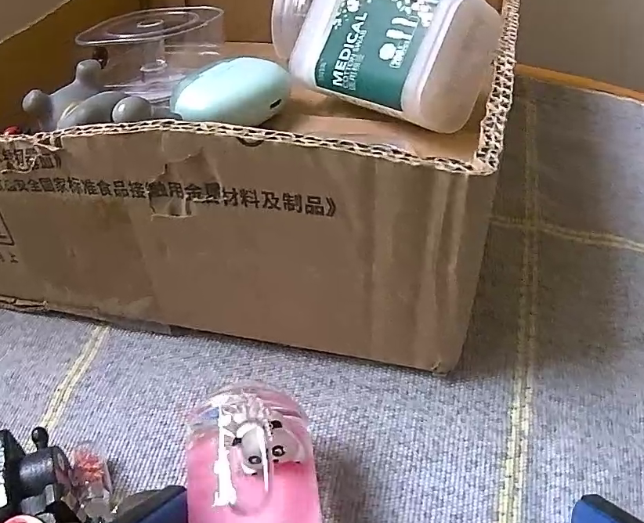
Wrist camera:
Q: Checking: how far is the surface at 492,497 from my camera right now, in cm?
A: 14.6cm
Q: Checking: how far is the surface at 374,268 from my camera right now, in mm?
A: 150mm
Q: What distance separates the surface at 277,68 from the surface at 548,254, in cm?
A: 14.7cm
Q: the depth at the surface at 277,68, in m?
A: 0.263m
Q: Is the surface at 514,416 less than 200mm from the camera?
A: Yes
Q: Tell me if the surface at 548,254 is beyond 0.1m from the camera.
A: Yes
